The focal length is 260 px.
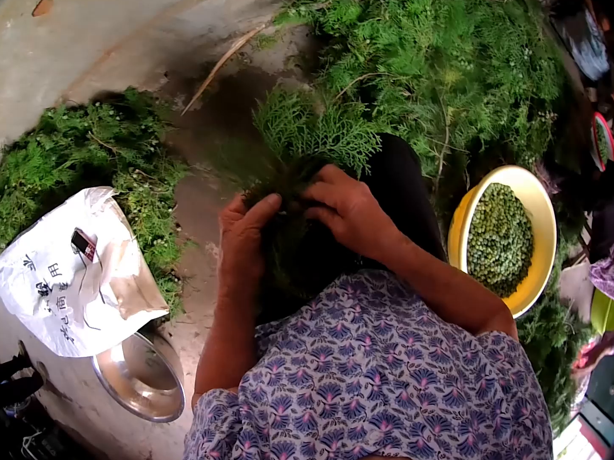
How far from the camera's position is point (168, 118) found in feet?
2.52

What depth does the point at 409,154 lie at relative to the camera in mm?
370

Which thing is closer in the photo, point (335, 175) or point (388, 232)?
point (388, 232)

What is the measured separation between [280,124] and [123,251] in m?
0.67

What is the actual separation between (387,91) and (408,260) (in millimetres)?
541

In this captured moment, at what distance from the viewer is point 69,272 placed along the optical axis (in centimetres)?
61.7

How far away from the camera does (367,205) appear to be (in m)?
0.26

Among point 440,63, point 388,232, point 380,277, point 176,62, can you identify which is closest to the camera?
point 388,232

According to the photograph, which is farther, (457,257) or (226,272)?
(457,257)

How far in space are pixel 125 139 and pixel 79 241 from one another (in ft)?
1.23

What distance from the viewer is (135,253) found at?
2.225 ft

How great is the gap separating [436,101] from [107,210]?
3.207 ft

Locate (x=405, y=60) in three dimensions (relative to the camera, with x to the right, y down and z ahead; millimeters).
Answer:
(287, -460, 573)

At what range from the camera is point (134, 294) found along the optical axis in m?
0.67

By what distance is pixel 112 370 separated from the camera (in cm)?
75.6

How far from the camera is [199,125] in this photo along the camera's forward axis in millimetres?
772

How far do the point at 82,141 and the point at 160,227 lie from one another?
0.42 meters

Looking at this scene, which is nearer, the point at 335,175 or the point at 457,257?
the point at 335,175

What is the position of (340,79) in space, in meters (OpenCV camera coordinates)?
(0.109, -0.437, 0.670)

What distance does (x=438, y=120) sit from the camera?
0.61 metres

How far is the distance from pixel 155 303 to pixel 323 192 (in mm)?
701

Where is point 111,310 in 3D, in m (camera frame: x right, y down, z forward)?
(-0.553, 0.233, 0.568)

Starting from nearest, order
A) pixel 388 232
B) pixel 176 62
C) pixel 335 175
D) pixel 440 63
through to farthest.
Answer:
pixel 388 232
pixel 335 175
pixel 440 63
pixel 176 62
